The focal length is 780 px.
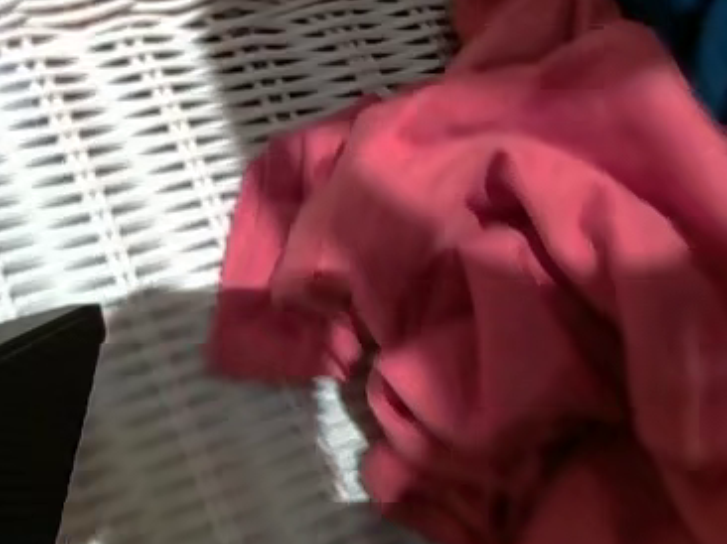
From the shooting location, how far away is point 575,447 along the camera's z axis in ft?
0.498

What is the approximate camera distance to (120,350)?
16.7 centimetres

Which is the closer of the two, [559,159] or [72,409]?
[72,409]

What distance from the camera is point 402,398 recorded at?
0.151m

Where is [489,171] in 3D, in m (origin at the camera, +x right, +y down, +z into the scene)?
(0.024, -0.019, 0.147)

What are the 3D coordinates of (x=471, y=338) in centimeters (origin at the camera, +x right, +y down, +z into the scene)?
(2.0, 1.2, 14.7)

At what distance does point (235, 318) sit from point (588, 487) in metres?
0.081

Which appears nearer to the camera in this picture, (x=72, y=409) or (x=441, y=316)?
(x=72, y=409)

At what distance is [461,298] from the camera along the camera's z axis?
0.150 metres

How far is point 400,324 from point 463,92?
4.9 centimetres

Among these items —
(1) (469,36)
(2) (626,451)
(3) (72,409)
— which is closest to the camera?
(3) (72,409)

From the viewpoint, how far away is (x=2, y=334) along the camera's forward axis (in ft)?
0.292

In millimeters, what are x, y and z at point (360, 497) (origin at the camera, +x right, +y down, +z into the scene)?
(-1, 50, 174)

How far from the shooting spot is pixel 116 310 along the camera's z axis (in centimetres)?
16.9

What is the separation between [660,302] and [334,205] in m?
0.063

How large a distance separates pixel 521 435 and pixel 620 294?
0.032 m

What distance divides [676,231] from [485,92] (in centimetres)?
4.7

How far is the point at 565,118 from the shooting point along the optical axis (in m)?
0.157

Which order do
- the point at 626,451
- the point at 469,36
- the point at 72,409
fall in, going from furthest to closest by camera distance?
the point at 469,36, the point at 626,451, the point at 72,409

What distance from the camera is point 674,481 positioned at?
13.2 centimetres

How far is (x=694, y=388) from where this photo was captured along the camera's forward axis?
13.0 cm
